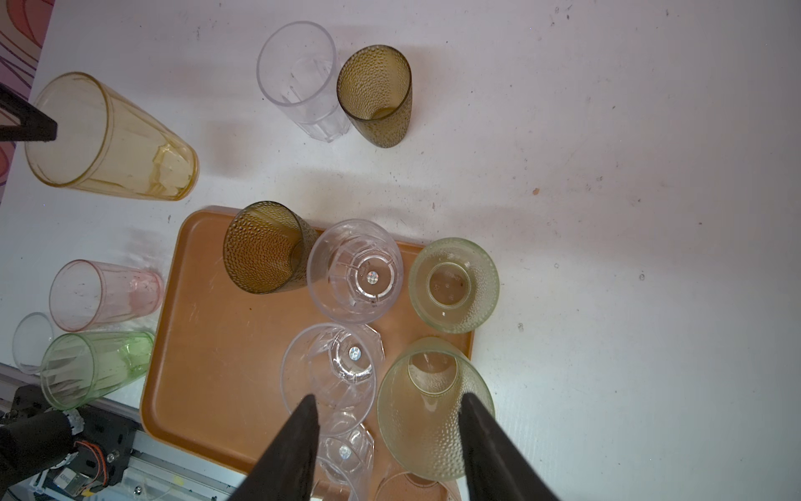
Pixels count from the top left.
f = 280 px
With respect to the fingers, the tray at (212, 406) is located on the left.
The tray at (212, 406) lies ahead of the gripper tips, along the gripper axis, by 165 millimeters.
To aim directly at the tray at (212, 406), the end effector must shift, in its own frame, down.
